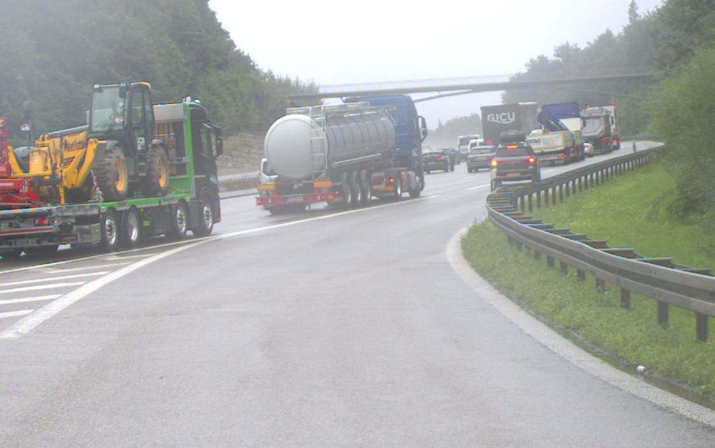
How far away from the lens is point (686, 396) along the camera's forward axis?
49.7ft

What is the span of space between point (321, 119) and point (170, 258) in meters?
28.0

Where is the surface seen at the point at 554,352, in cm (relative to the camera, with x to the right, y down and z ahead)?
(170, 110, 1885)

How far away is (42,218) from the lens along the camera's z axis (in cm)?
4296

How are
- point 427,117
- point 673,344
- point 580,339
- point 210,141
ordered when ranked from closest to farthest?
point 673,344
point 580,339
point 210,141
point 427,117

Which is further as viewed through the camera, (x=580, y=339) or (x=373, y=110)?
(x=373, y=110)

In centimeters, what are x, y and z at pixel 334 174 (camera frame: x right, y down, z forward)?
(-68, -148, 6596)

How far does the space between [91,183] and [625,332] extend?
27.9 m

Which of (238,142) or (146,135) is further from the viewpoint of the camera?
(238,142)

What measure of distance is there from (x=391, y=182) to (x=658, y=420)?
198 feet

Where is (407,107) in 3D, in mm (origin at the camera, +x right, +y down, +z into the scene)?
(1774, -4085, 77326)

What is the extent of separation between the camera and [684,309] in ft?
67.1

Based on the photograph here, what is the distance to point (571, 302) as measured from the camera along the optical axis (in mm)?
23530

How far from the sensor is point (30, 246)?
150 ft

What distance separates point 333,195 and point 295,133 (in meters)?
2.24

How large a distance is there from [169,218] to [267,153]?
717 inches

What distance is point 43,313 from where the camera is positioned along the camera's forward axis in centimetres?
2545

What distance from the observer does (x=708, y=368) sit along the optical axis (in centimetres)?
1602

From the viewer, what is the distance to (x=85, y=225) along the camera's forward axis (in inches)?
1773

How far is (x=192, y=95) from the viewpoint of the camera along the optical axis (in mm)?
51032

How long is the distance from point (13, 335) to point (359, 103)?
48.3m

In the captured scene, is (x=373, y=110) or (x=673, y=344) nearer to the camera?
(x=673, y=344)

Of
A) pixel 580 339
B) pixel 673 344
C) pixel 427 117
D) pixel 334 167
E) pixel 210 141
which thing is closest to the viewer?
pixel 673 344
